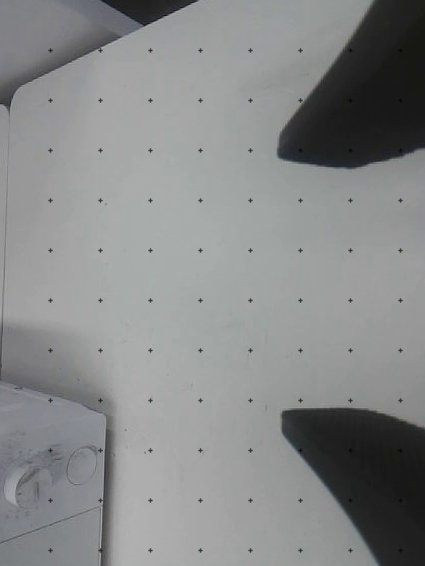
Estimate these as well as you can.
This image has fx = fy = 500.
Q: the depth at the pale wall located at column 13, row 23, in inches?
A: Estimated at 22.2 inches.
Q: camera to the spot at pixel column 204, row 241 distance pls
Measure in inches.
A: Somewhere near 18.1 inches.
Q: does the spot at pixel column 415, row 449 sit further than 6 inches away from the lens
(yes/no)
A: No
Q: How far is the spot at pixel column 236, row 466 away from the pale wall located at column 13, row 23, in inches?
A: That's roughly 20.7 inches.
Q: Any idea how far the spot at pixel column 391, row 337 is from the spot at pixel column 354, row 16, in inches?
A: Close to 9.2 inches.
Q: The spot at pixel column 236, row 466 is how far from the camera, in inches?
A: It's roughly 16.9 inches from the lens.
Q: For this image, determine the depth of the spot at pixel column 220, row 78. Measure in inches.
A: 18.0 inches from the camera.
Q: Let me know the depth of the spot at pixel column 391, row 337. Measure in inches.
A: About 13.9 inches.
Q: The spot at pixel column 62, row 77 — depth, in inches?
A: It's 24.0 inches away.
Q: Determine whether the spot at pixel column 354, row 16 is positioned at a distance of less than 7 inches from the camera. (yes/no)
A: No
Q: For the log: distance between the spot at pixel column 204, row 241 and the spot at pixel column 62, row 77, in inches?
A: Best guess: 12.4 inches.
